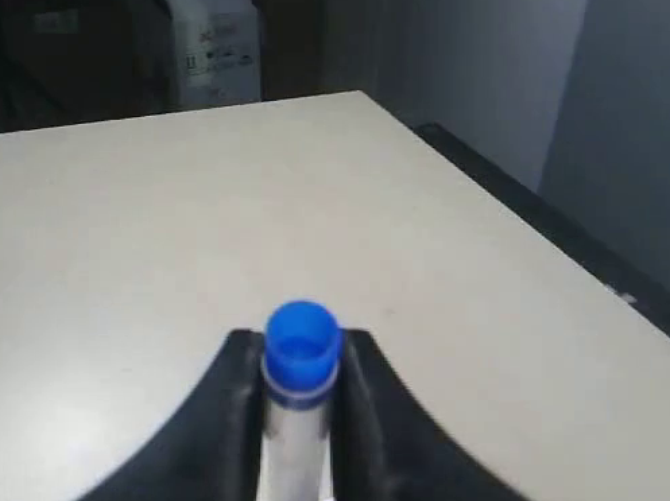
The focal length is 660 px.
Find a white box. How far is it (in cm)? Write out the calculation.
Position in the image: (213, 12)
Edge pixels: (172, 43), (258, 32)
Size in the image = √((258 − 172)² + (43 − 32)²) = 87 px
Real size ≈ 20.7 cm
Depth = focal length × real size ÷ size in the image = 660 × 20.7 ÷ 87 = 157.0 cm
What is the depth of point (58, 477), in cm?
39.1
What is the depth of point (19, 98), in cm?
153.3
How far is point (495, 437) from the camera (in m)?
0.436
